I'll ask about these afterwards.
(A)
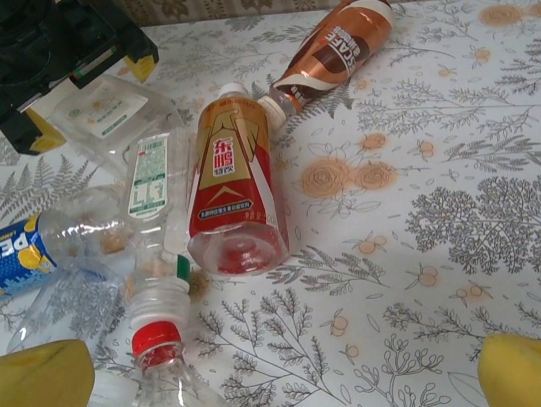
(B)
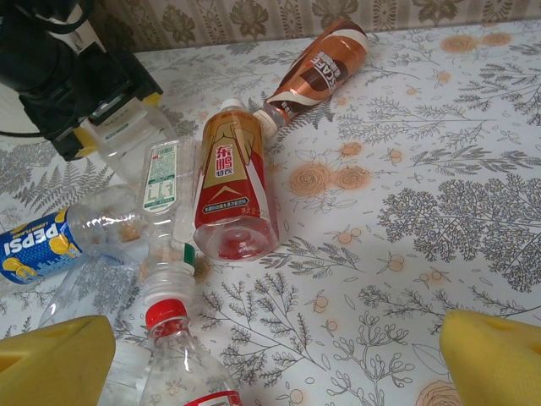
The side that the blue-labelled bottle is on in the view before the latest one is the left.
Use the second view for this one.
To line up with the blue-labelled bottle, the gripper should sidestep left.
